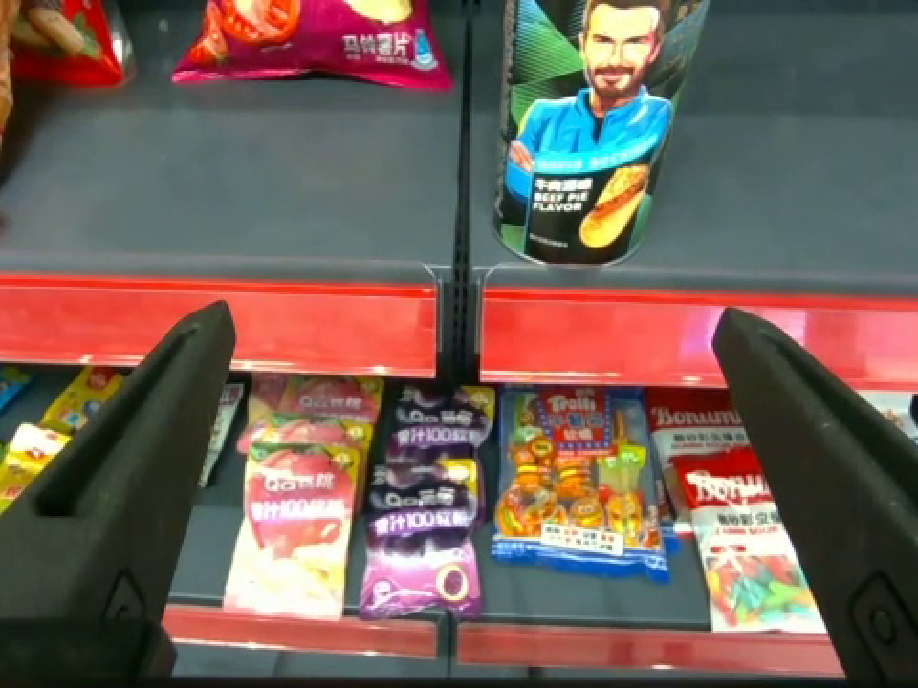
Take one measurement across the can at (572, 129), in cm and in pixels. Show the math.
Physical span ≈ 5.8 cm
Edges: (502, 127), (668, 134)
Span in the image = √((668 − 502)² + (134 − 127)²) = 166 px
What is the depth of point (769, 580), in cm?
55.5
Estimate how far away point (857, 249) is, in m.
0.261
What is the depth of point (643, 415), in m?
0.672
